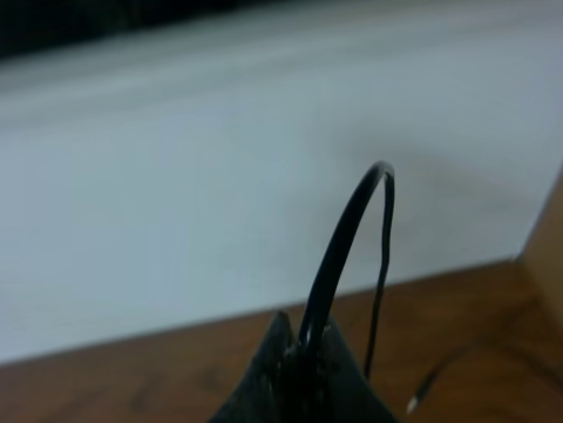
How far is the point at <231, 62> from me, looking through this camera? Approx. 298 millimeters
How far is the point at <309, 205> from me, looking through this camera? Approx. 413 millimeters
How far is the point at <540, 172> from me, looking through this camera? Approx. 427 millimeters
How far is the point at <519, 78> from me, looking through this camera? Approx. 336 millimeters
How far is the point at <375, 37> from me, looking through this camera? Approx. 295 millimeters
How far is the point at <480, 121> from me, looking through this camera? Approx. 366 millimeters
